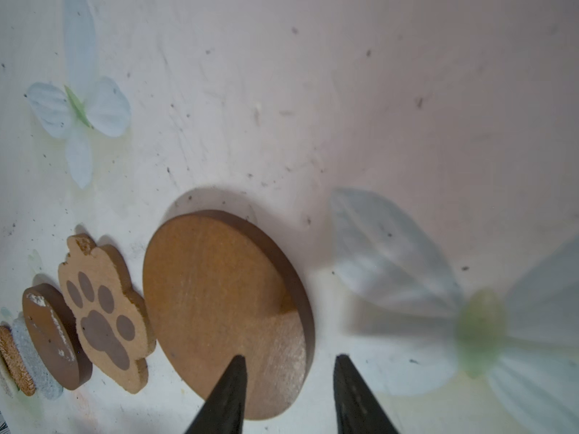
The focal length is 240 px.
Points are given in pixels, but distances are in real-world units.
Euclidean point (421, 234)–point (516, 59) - 0.050 meters
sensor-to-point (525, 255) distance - 0.072 meters
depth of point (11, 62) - 0.187 meters
